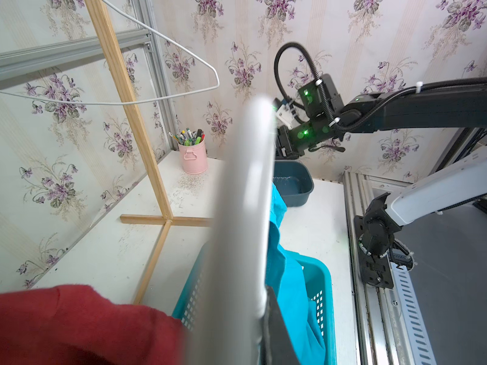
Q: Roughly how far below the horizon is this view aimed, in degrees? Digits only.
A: 41
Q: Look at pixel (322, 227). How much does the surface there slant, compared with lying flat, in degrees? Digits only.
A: 0
